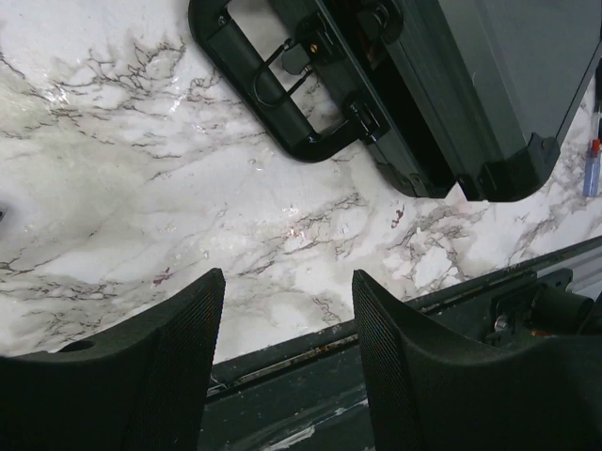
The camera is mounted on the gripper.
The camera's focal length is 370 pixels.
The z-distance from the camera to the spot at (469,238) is 42.2 cm.
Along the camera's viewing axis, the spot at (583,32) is 27.8 cm out.
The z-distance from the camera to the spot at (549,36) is 24.3 cm.
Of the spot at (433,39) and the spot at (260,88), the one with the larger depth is the spot at (260,88).
